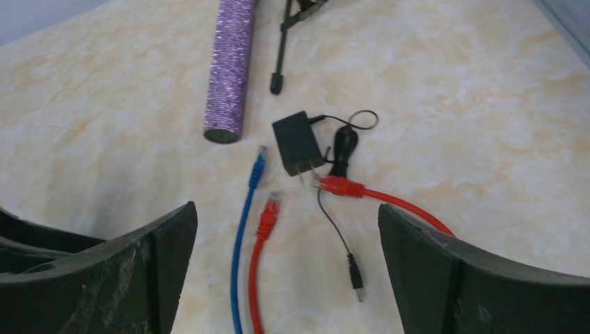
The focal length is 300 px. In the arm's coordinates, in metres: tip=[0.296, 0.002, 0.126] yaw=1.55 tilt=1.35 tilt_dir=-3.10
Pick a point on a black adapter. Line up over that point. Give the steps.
Black adapter: at (302, 156)
Where the gripper would land: (327, 254)
Offset right in the image ~ -0.013 m
Offset up in the image ~ 0.080 m
Image right, in the arm's axes = (cos(yaw), sin(yaw)) = (cos(1.55), sin(1.55)) = (0.021, 1.000)
Image up, in the arm's axes = (-sin(yaw), cos(yaw)) = (-1.000, 0.021)
Move = offset right * image right + offset up * image up = -0.013 * (0.021, 1.000) + 0.080 * (-1.000, 0.021) = (-0.080, -0.011) m
Target = tip + move = (0.296, 0.002) + (-0.080, -0.011) = (0.216, -0.009) m
Length of the move = sqrt((-0.080)**2 + (-0.011)**2) = 0.081 m
Lined up already (within 0.02 m)? 0.081 >= 0.02, so no
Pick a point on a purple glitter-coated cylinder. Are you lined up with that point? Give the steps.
Purple glitter-coated cylinder: at (232, 44)
Where the gripper would land: (327, 254)
Offset right in the image ~ -0.084 m
Offset up in the image ~ 0.217 m
Image right, in the arm's axes = (cos(yaw), sin(yaw)) = (cos(1.55), sin(1.55)) = (0.021, 1.000)
Image up, in the arm's axes = (-sin(yaw), cos(yaw)) = (-1.000, 0.021)
Move = offset right * image right + offset up * image up = -0.084 * (0.021, 1.000) + 0.217 * (-1.000, 0.021) = (-0.219, -0.079) m
Target = tip + move = (0.296, 0.002) + (-0.219, -0.079) = (0.077, -0.077) m
Length of the move = sqrt((-0.219)**2 + (-0.079)**2) = 0.233 m
Lined up (within 0.02 m)? 0.233 >= 0.02, so no
